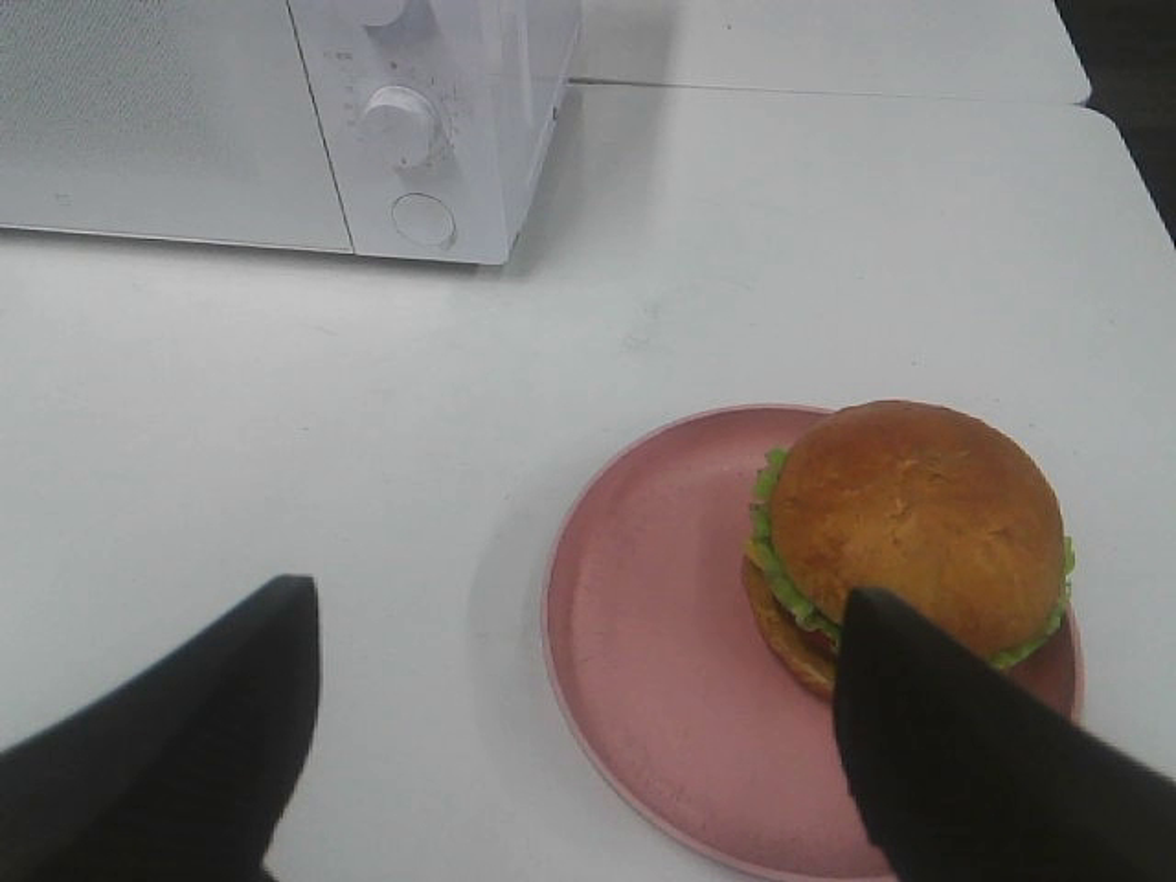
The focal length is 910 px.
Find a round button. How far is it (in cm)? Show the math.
Position in the image: (423, 219)
Edge pixels: (394, 219), (452, 219)
Size in pixels = 452 − 394 = 58 px
Real size ≈ 3.4 cm
Depth = focal length × real size / size in pixels = 910 × 3.4 / 58 = 53.3 cm
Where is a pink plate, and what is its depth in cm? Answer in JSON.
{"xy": [688, 715], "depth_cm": 36.2}
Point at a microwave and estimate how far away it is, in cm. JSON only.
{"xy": [350, 127], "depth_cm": 48.2}
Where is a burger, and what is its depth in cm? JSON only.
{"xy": [904, 497], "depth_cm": 31.1}
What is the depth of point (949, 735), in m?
0.09
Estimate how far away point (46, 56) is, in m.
0.48
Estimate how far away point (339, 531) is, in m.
0.43
